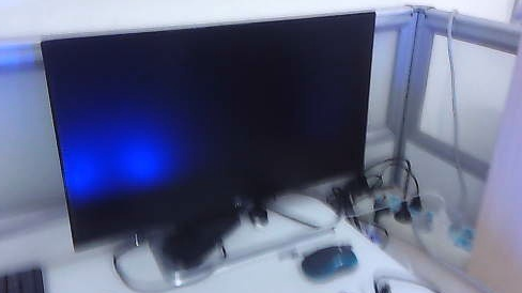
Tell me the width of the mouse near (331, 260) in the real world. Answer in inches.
2.0 in

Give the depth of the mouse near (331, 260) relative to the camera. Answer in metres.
0.802 m

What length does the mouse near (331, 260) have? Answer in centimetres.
9.7 cm

